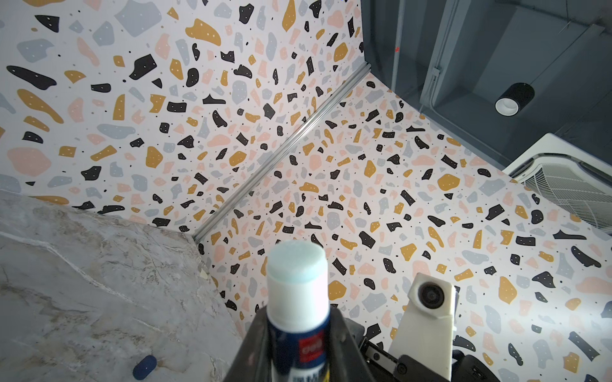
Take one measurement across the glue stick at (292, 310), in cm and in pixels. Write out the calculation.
Physical size ≈ 2.3 cm
Edges: (266, 311), (329, 310)
Size in the image = √((329 − 266)² + (311 − 310)²) = 63 px
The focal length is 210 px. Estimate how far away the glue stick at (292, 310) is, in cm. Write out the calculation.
Distance = focal length × physical size ÷ size in the image = 210 × 2.3 ÷ 63 = 7.7 cm
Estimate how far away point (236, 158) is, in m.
0.75
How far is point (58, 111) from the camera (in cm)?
40.3
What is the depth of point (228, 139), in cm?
68.2
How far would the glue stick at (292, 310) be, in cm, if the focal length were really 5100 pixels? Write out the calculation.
Distance = focal length × physical size ÷ size in the image = 5100 × 2.3 ÷ 63 = 186.2 cm
